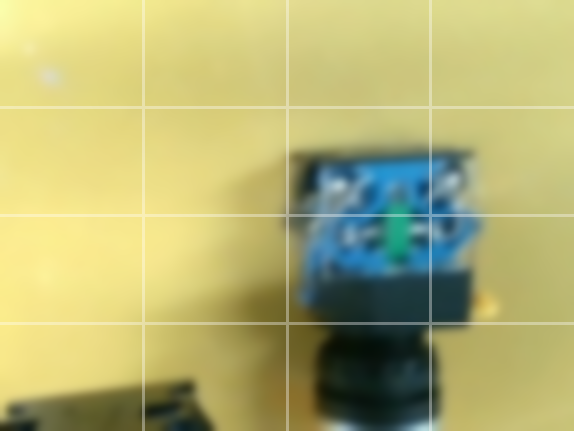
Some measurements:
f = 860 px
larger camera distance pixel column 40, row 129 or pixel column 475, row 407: pixel column 475, row 407
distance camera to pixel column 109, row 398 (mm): 140
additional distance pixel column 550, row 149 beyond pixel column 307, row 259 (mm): 32
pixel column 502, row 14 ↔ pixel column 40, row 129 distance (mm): 110
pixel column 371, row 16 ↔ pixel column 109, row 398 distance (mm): 110
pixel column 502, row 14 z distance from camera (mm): 212
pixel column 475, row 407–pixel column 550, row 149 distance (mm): 69
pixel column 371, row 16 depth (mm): 204
